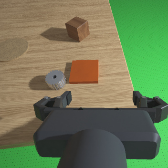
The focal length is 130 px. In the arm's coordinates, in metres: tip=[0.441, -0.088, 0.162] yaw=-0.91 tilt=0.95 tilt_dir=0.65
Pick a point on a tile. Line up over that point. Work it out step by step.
Tile: pixel (84, 72)
Going straight down, the gripper lands at: (103, 114)
Gap right in the picture: about -0.042 m
Gap up in the picture: about 0.090 m
Picture right, in the arm's axes = (cos(yaw), sin(yaw)) = (cos(-0.91), sin(-0.91)) = (0.614, -0.790)
Picture up, in the arm's axes = (-sin(yaw), cos(yaw)) = (0.790, 0.614)
Move = gap right * picture right + gap up * picture up = -0.042 * (0.614, -0.790) + 0.090 * (0.790, 0.614) = (0.045, 0.088) m
Goal = tip + move = (0.441, -0.088) + (0.045, 0.088) = (0.486, 0.000) m
Length of the move = sqrt(0.045^2 + 0.088^2) = 0.099 m
Lined up already (within 0.02 m)? 0.099 >= 0.02, so no
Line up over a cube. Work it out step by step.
Cube: pixel (77, 28)
Going straight down, the gripper lands at: (103, 114)
Gap right in the picture: about -0.063 m
Gap up in the picture: about 0.199 m
Picture right, in the arm's axes = (cos(yaw), sin(yaw)) = (cos(-0.91), sin(-0.91)) = (0.614, -0.790)
Picture up, in the arm's axes = (-sin(yaw), cos(yaw)) = (0.790, 0.614)
Move = gap right * picture right + gap up * picture up = -0.063 * (0.614, -0.790) + 0.199 * (0.790, 0.614) = (0.119, 0.172) m
Goal = tip + move = (0.441, -0.088) + (0.119, 0.172) = (0.560, 0.084) m
Length of the move = sqrt(0.119^2 + 0.172^2) = 0.209 m
Lined up already (within 0.02 m)? 0.209 >= 0.02, so no
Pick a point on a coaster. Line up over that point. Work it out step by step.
Coaster: pixel (10, 49)
Going straight down, the gripper lands at: (103, 114)
Gap right in the picture: about -0.238 m
Gap up in the picture: about 0.166 m
Picture right, in the arm's axes = (cos(yaw), sin(yaw)) = (cos(-0.91), sin(-0.91)) = (0.614, -0.790)
Picture up, in the arm's axes = (-sin(yaw), cos(yaw)) = (0.790, 0.614)
Move = gap right * picture right + gap up * picture up = -0.238 * (0.614, -0.790) + 0.166 * (0.790, 0.614) = (-0.015, 0.290) m
Goal = tip + move = (0.441, -0.088) + (-0.015, 0.290) = (0.426, 0.202) m
Length of the move = sqrt((-0.015)^2 + 0.290^2) = 0.290 m
Lined up already (within 0.02 m)? 0.290 >= 0.02, so no
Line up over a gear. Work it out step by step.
Gear: pixel (57, 81)
Going straight down, the gripper lands at: (103, 114)
Gap right in the picture: about -0.090 m
Gap up in the picture: about 0.056 m
Picture right, in the arm's axes = (cos(yaw), sin(yaw)) = (cos(-0.91), sin(-0.91)) = (0.614, -0.790)
Picture up, in the arm's axes = (-sin(yaw), cos(yaw)) = (0.790, 0.614)
Move = gap right * picture right + gap up * picture up = -0.090 * (0.614, -0.790) + 0.056 * (0.790, 0.614) = (-0.011, 0.105) m
Goal = tip + move = (0.441, -0.088) + (-0.011, 0.105) = (0.430, 0.017) m
Length of the move = sqrt((-0.011)^2 + 0.105^2) = 0.106 m
Lined up already (within 0.02 m)? 0.106 >= 0.02, so no
